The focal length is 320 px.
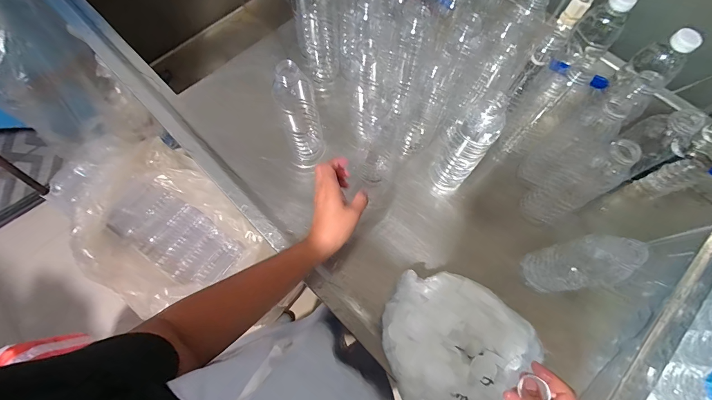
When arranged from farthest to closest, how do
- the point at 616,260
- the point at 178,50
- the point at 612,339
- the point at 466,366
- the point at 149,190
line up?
the point at 178,50 > the point at 149,190 > the point at 612,339 > the point at 466,366 > the point at 616,260

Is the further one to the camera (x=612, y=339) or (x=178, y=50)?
(x=178, y=50)

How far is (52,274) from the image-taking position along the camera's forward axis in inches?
57.10

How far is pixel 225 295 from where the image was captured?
39.9cm

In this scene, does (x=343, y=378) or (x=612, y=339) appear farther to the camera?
(x=612, y=339)

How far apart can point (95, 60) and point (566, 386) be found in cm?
157.3

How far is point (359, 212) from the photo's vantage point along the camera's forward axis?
44.3 centimetres

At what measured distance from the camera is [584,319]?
0.49 metres

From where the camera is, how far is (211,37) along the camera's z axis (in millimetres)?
1128

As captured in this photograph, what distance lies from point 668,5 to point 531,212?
0.38m

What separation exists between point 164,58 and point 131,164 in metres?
0.44

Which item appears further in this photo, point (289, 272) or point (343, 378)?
point (289, 272)

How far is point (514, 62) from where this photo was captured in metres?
0.56

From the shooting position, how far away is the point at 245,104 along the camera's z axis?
0.66 m

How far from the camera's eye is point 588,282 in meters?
0.38

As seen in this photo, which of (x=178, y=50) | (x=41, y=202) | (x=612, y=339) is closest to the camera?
(x=612, y=339)

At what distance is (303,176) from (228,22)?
2.821ft

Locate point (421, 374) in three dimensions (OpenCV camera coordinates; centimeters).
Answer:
(8.0, 21.4, 39.6)

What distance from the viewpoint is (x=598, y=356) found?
0.47 meters

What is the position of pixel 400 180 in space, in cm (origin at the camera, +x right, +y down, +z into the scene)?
(8.1, -3.6, 59.4)

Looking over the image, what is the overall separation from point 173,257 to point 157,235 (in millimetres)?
154

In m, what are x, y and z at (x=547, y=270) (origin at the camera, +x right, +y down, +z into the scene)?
(0.260, 0.095, 0.436)

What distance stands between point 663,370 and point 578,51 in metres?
0.50
